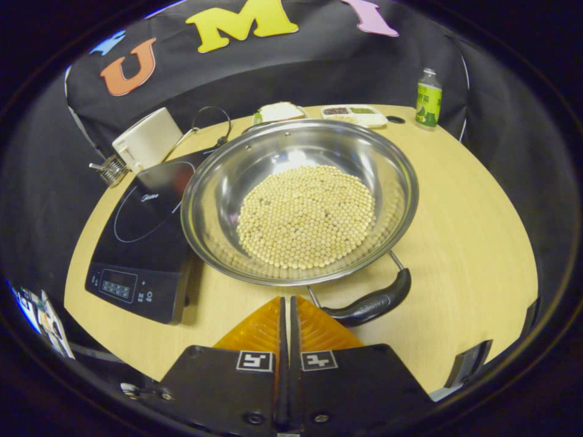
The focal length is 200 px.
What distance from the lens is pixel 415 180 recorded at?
0.167 metres

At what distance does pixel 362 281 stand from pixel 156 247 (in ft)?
0.835

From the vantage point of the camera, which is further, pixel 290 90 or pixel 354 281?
pixel 290 90

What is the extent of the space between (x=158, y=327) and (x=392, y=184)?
0.364 metres

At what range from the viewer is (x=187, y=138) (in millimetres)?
581

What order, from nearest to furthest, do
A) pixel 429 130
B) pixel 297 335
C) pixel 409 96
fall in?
pixel 297 335 → pixel 429 130 → pixel 409 96

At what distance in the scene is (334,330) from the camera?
90mm

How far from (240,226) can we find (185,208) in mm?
76

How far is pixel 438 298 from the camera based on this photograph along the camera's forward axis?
0.158 meters

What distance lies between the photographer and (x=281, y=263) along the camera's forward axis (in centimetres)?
20.4

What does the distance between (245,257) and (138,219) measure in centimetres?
21.4

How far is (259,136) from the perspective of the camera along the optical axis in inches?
10.98

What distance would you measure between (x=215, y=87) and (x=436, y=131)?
740mm

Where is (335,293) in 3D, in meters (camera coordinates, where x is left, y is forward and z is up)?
(-0.047, 0.190, -0.089)

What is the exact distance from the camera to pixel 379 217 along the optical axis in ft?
0.688

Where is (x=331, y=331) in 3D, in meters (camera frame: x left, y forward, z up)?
(-0.023, 0.089, -0.070)

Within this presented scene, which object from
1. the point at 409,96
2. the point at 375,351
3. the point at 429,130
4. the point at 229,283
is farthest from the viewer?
the point at 409,96

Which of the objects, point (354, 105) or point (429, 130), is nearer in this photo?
point (429, 130)

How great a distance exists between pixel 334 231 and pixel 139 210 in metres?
0.318

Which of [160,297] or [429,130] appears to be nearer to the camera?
[160,297]

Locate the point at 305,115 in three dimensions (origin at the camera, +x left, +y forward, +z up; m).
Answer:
(-0.039, 0.454, 0.313)

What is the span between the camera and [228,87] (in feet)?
1.738

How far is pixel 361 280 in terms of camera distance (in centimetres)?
19.4
